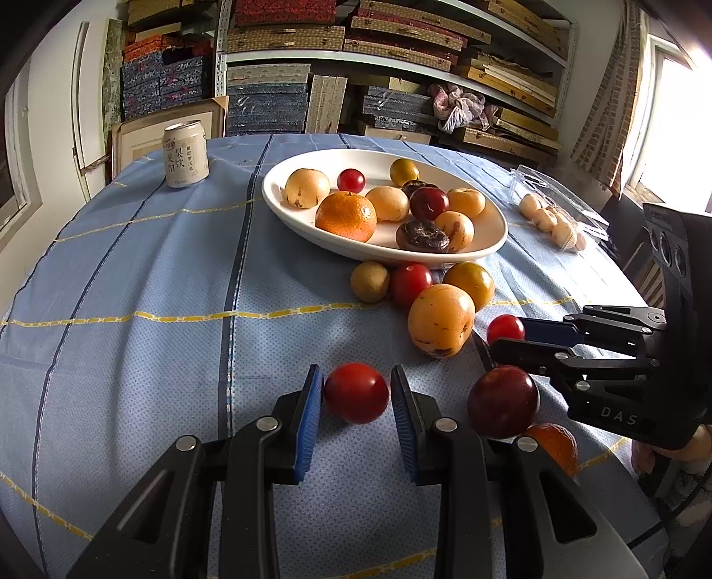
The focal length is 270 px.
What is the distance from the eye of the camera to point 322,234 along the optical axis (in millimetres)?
181

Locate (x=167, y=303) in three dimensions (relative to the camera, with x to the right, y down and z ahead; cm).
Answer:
(-13.8, 0.0, 16.4)

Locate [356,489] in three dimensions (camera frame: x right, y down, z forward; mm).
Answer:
(-1, 86, 105)

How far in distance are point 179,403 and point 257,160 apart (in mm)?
408

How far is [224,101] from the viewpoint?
87.0cm

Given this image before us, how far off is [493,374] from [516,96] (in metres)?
1.623

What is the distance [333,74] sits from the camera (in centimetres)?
100.6

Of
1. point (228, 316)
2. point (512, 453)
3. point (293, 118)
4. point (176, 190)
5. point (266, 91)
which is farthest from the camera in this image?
point (293, 118)

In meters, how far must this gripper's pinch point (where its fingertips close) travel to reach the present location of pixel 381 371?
0.027

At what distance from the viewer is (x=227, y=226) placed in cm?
23.9

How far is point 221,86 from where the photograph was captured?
0.854 meters

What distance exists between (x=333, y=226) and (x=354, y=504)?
0.173 metres

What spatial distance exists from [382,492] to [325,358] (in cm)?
8.1

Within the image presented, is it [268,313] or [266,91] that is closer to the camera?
[268,313]

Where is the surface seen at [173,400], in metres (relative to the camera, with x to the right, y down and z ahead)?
(-0.102, 0.053, 0.119)

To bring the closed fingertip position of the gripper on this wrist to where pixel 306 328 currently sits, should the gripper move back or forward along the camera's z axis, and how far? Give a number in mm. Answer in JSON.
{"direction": "forward", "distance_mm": 37}

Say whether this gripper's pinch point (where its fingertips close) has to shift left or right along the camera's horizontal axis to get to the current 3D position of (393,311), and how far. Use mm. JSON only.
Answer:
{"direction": "right", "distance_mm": 25}

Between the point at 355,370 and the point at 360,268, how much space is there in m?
0.087

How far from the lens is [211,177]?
0.322 metres

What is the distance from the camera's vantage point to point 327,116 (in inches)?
43.64

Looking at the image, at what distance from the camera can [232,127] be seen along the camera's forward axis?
1021 mm

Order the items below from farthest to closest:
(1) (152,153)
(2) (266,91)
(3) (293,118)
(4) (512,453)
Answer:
(3) (293,118) → (2) (266,91) → (1) (152,153) → (4) (512,453)

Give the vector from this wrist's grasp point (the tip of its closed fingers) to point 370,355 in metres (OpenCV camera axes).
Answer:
(0.008, -0.004, 0.030)

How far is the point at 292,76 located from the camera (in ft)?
3.013

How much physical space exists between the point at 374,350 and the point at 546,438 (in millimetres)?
112

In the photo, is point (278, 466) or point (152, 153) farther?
point (152, 153)

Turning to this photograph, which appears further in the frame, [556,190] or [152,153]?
[152,153]
